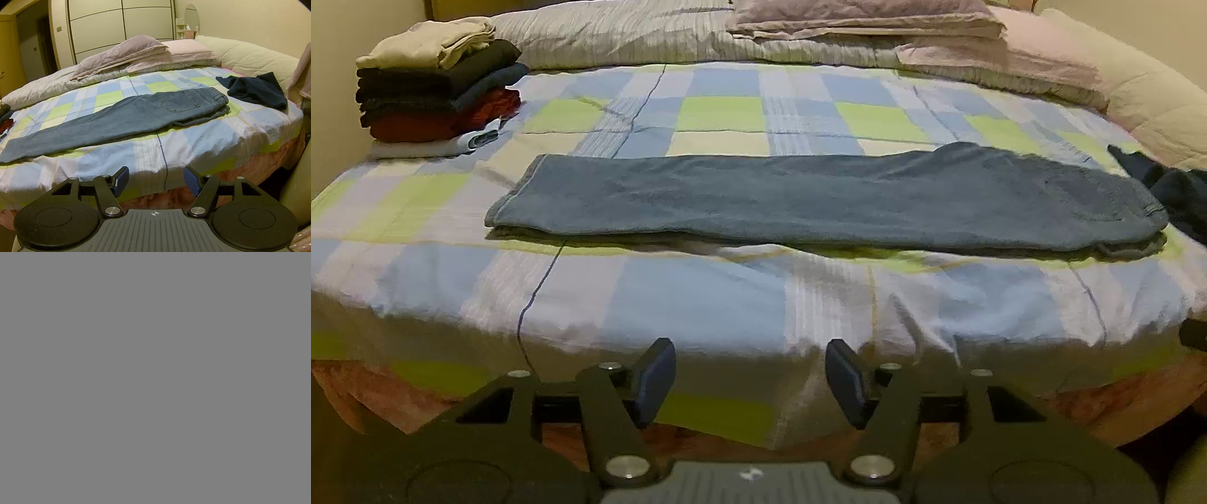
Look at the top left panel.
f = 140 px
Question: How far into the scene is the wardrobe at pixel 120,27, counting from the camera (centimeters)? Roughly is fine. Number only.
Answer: 166

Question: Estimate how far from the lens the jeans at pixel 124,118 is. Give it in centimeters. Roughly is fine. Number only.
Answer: 45

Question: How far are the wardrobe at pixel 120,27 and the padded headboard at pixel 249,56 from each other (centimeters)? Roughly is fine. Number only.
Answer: 183

